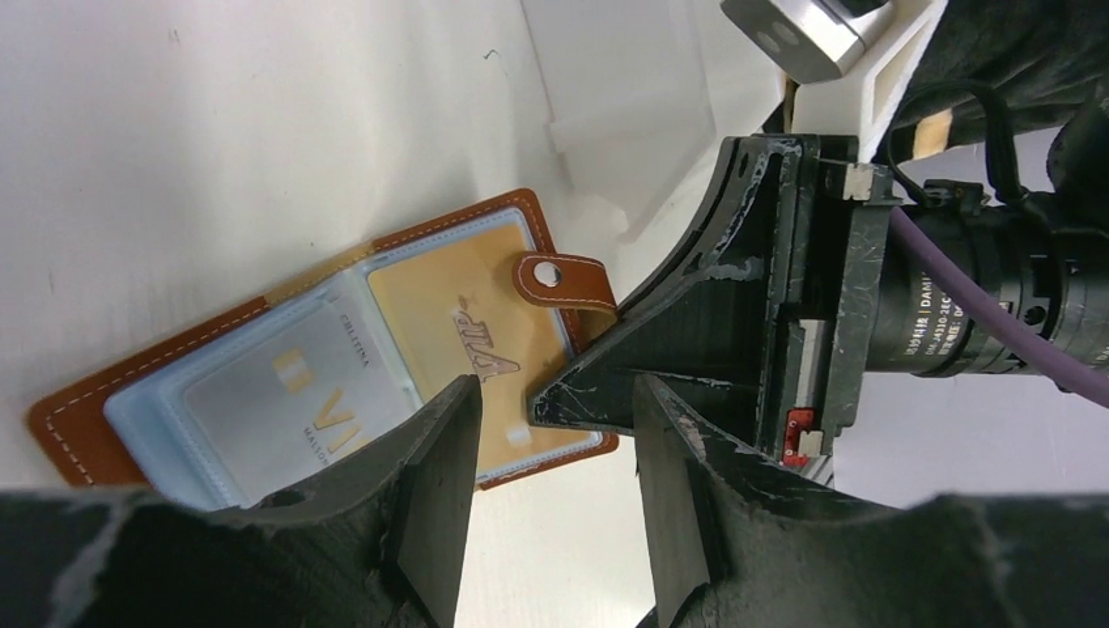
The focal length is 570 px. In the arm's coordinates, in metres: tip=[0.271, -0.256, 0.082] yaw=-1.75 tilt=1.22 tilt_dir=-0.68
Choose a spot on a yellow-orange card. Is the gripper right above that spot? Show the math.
Yellow-orange card: at (467, 327)
Where the gripper would land: (402, 382)
Gap right in the image ≈ 0.017 m
Gap up in the image ≈ 0.018 m
Image right, in the arm's axes = (cos(yaw), sin(yaw)) = (cos(-1.75), sin(-1.75)) = (-0.178, -0.984)
Image up, in the arm's axes = (-sin(yaw), cos(yaw)) = (0.984, -0.178)
Move = gap right * image right + gap up * image up = 0.017 * (-0.178, -0.984) + 0.018 * (0.984, -0.178) = (0.015, -0.020) m
New position = tip + move = (0.271, -0.256) + (0.015, -0.020) = (0.286, -0.276) m
Distance to move = sqrt(0.015^2 + (-0.020)^2) = 0.025 m
Lined up (within 0.02 m)? 0.025 >= 0.02, so no
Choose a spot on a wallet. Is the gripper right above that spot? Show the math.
Wallet: at (433, 304)
Where the gripper would land: (402, 382)
Gap right in the image ≈ 0.008 m
Gap up in the image ≈ 0.026 m
Image right, in the arm's axes = (cos(yaw), sin(yaw)) = (cos(-1.75), sin(-1.75)) = (-0.178, -0.984)
Image up, in the arm's axes = (-sin(yaw), cos(yaw)) = (0.984, -0.178)
Move = gap right * image right + gap up * image up = 0.008 * (-0.178, -0.984) + 0.026 * (0.984, -0.178) = (0.024, -0.013) m
New position = tip + move = (0.271, -0.256) + (0.024, -0.013) = (0.295, -0.269) m
Distance to move = sqrt(0.024^2 + (-0.013)^2) = 0.027 m
Lined up (within 0.02 m)? 0.027 >= 0.02, so no
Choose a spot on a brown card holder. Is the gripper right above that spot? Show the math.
Brown card holder: at (75, 435)
Where the gripper would land: (402, 382)
Gap right in the image ≈ -0.083 m
Gap up in the image ≈ -0.010 m
Image right, in the arm's axes = (cos(yaw), sin(yaw)) = (cos(-1.75), sin(-1.75)) = (-0.178, -0.984)
Image up, in the arm's axes = (-sin(yaw), cos(yaw)) = (0.984, -0.178)
Move = gap right * image right + gap up * image up = -0.083 * (-0.178, -0.984) + (-0.010) * (0.984, -0.178) = (0.005, 0.083) m
New position = tip + move = (0.271, -0.256) + (0.005, 0.083) = (0.276, -0.173) m
Distance to move = sqrt(0.005^2 + 0.083^2) = 0.083 m
Lined up (within 0.02 m)? 0.083 >= 0.02, so no
